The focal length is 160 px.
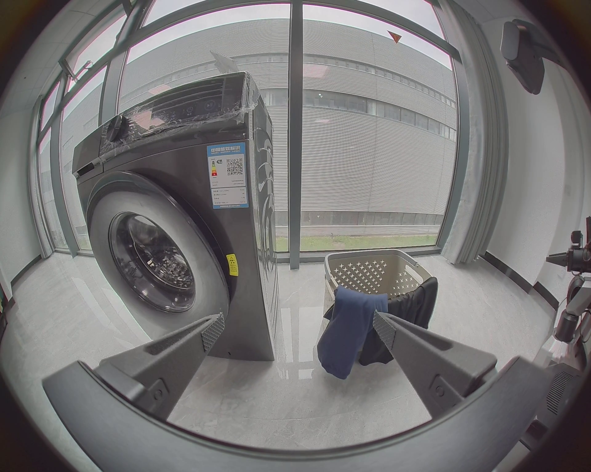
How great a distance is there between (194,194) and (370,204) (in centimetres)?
114.3

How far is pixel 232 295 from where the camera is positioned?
1.160 ft

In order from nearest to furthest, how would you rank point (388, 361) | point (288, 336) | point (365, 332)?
1. point (365, 332)
2. point (388, 361)
3. point (288, 336)

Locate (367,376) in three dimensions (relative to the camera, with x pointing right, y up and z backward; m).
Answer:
(0.274, -0.530, -0.448)

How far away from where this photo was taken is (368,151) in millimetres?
953

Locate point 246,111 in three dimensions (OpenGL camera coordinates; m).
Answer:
(-0.075, 0.191, -0.201)

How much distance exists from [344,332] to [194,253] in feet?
1.359

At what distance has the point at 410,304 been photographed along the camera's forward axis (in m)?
0.406

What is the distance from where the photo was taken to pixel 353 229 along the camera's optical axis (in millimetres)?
1188

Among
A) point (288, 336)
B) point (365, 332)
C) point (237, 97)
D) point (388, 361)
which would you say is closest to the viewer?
point (237, 97)

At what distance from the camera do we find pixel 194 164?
232 millimetres

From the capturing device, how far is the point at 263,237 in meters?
0.363

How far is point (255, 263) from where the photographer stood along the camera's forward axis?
319 millimetres

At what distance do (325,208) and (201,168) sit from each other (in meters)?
0.950

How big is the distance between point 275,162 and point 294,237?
47.8cm

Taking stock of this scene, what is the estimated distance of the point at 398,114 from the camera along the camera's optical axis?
0.838 meters

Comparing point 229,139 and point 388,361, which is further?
point 388,361

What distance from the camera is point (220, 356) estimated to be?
0.501m

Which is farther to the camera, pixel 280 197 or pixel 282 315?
pixel 280 197

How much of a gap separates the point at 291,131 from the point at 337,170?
0.413 meters

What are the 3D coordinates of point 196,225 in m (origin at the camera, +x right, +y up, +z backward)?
(-0.166, 0.018, -0.243)

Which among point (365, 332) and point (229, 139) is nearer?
point (229, 139)

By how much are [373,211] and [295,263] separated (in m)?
0.702
